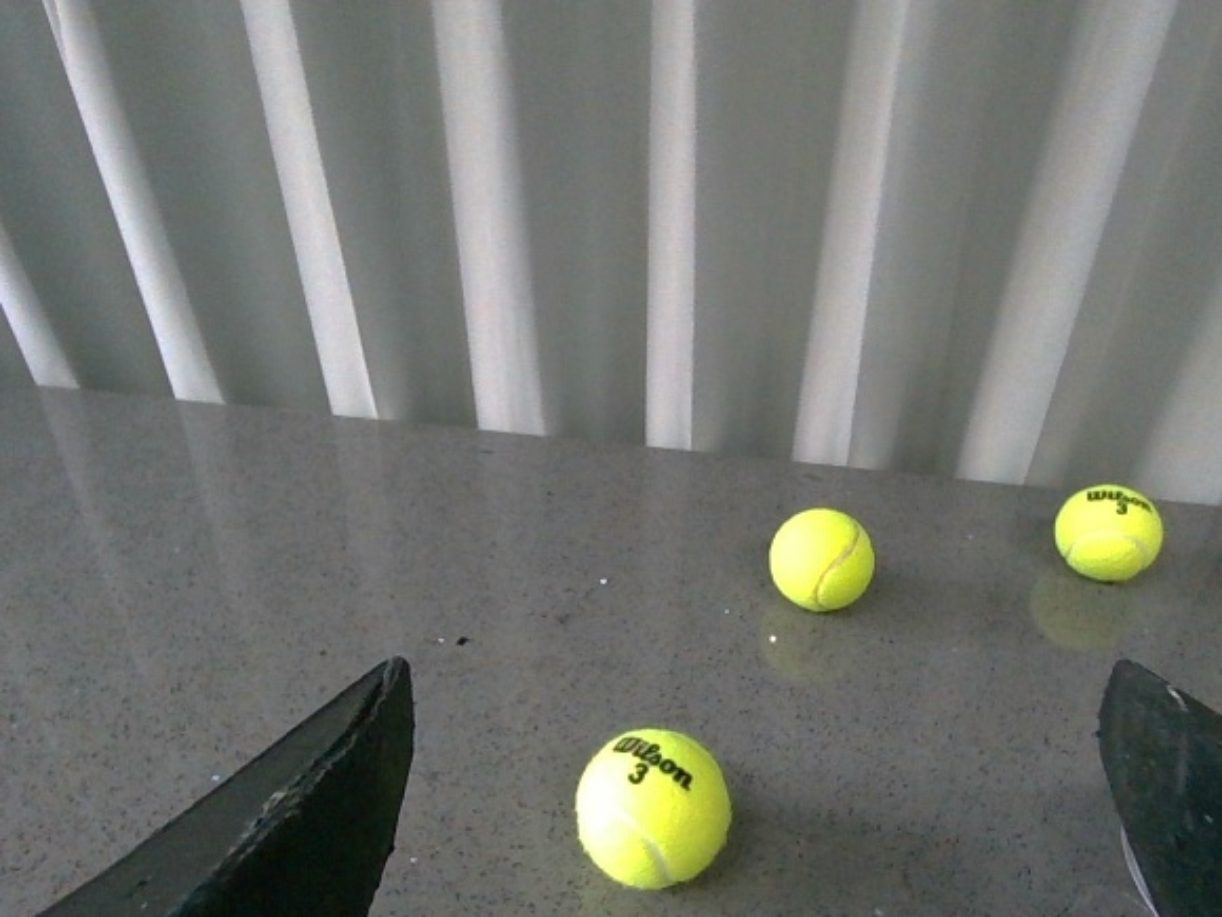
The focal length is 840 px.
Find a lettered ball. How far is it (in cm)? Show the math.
Position in the image: (1107, 528)
Edge pixels: (1109, 485), (1109, 580)
Span in the image = 580 − 485 = 95 px
True span ≈ 6.7 cm
Depth = focal length × true span / span in the image = 840 × 6.7 / 95 = 59.2 cm
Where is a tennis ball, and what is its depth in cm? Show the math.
Position in the image: (654, 802)
Edge pixels: (653, 730), (653, 888)
Span in the image = 888 − 730 = 158 px
True span ≈ 6.5 cm
Depth = focal length × true span / span in the image = 840 × 6.5 / 158 = 34.6 cm
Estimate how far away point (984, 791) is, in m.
0.432
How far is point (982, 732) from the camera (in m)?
0.467
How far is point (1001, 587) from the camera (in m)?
0.591
